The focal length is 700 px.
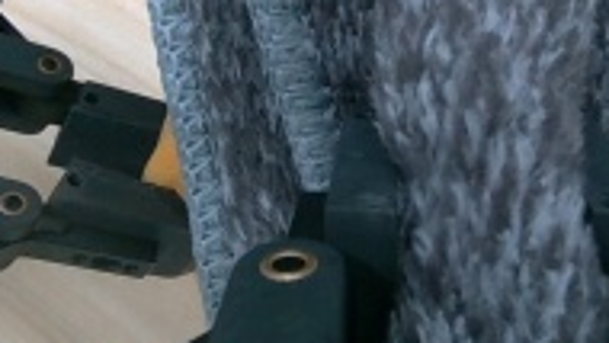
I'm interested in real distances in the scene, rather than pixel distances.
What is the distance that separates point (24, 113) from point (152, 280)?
8.2 cm

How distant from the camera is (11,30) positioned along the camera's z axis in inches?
6.46

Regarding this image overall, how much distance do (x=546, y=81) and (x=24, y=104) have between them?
0.126 metres

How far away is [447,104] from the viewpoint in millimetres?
74

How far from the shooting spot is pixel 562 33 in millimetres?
72

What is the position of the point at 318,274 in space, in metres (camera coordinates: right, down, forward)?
(0.002, 0.010, 0.071)

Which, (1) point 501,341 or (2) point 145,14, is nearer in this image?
(1) point 501,341

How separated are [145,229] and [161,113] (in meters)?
0.026

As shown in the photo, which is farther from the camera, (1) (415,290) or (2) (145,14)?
(2) (145,14)

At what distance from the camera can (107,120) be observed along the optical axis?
0.512 feet

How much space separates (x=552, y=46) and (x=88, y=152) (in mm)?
114

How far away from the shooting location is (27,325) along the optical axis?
0.227m

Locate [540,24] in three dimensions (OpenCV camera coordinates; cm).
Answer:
(2.6, -1.6, 7.2)

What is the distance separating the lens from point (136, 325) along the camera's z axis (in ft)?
0.733

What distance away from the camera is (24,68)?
0.513ft

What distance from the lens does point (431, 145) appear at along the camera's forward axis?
0.247ft

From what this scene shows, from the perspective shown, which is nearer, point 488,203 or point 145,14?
point 488,203

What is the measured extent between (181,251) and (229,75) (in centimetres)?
6.9

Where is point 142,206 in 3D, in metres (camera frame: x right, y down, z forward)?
(-0.033, 0.007, 0.152)

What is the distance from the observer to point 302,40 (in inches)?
3.65
